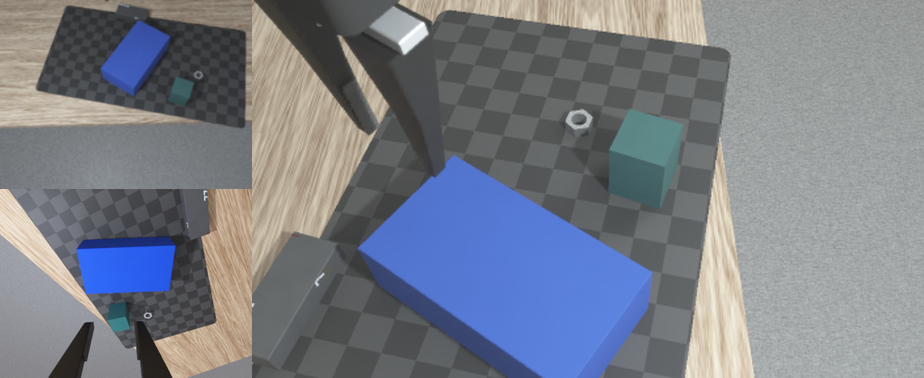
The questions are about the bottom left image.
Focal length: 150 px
Q1. How far into the scene is the block seen at (x=119, y=317), counting from the camera? Roughly is fine. Reply in plain English.
A1. I'd say 443 millimeters.

Q2. Does the box seen at (x=126, y=264) appear closer to the camera than the nut seen at (x=148, y=315) in this picture?
A2. yep

Q3. Find the real distance, not the image one, between the box seen at (x=126, y=264) and the block seen at (x=119, y=317). Roughly is fine. Reply in plain English.
A3. My estimate is 169 millimeters.

Q4. Depth of pixel (x=126, y=374) minus depth of pixel (x=167, y=290)? Roughly is fine. Reply in plain English.
A4. It's 1776 millimeters deeper.

Q5. Is pixel (x=17, y=249) nearer to the camera than pixel (x=56, y=215), or the other way round? Reply in plain English.
A5. pixel (x=56, y=215)

